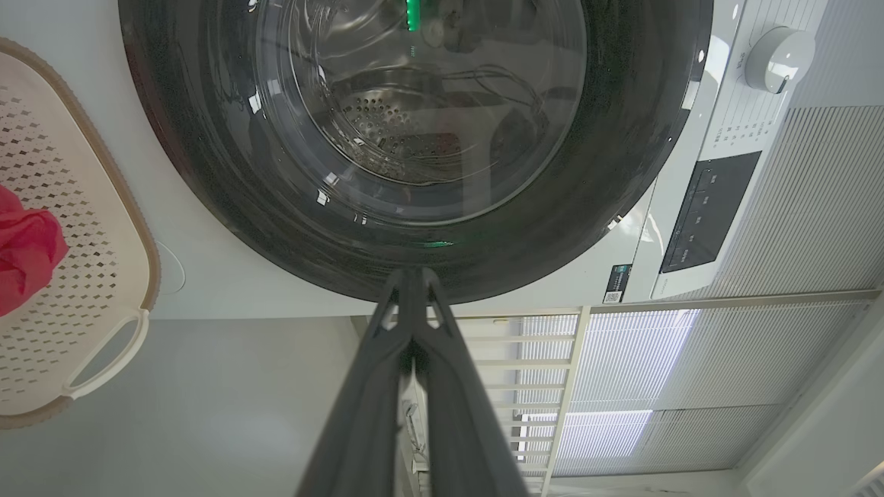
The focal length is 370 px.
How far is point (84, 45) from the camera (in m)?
0.359
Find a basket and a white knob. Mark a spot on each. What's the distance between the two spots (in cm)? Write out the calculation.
Basket: pixel (62, 179), depth ≈ 38.4 cm
White knob: pixel (780, 57), depth ≈ 32.0 cm
Difference across the image ≈ 72.6 cm
Depth difference = 38.4 − 32.0 = 6.4 cm
Total distance = √(difference across the image² + depth difference²) = √(72.6² + 6.4²) = 72.9 cm
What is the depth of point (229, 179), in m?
0.379
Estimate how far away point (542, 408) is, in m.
1.930
